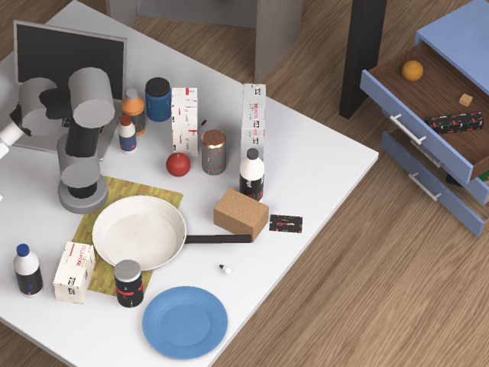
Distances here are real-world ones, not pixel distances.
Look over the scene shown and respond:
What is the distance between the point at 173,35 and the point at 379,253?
1.26m

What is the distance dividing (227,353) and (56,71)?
1.01 m

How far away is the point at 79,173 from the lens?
280.1cm

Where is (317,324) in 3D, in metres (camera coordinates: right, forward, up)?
(0.230, 3.488, -0.444)

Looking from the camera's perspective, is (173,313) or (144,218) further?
(144,218)

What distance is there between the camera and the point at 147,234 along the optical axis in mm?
2873

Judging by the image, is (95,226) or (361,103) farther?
(361,103)

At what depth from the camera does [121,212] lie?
2.90 meters

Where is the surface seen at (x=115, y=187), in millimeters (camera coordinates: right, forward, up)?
(-346, 2975, -11)

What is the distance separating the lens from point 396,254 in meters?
3.67

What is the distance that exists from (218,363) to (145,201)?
72.6 centimetres

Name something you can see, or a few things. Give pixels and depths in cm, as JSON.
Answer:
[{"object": "bottle", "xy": [127, 135], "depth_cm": 298.7}]

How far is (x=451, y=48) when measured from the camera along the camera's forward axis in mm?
3571

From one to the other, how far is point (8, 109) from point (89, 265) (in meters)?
0.63

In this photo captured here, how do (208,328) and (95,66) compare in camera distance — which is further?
(95,66)

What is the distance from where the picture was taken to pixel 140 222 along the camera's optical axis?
2.90m

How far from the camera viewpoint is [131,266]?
266.6cm

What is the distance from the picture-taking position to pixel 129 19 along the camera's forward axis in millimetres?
4255
